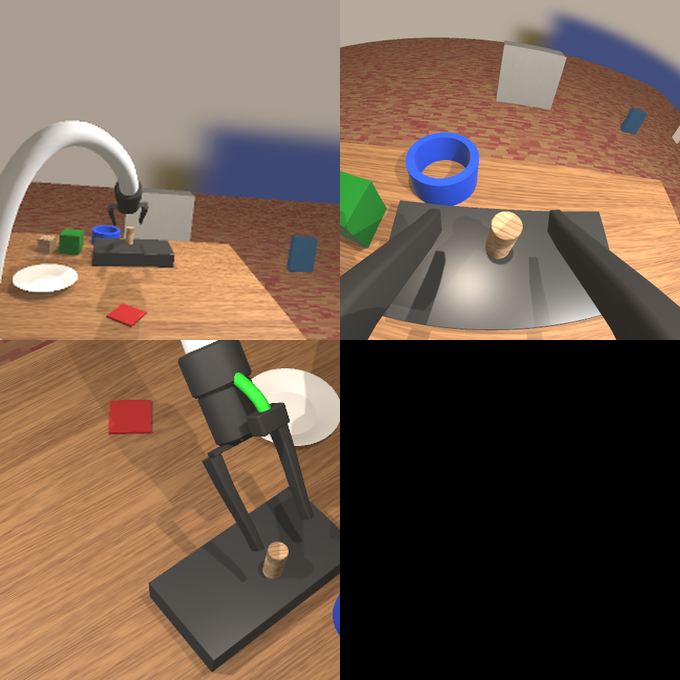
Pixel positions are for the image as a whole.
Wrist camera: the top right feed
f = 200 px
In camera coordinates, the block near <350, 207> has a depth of 16 centimetres.
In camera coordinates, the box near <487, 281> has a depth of 16 centimetres.
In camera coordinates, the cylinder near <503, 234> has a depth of 14 centimetres.
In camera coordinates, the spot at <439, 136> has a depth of 27 centimetres.
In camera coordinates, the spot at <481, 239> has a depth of 19 centimetres.
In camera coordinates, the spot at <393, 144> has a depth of 124 centimetres.
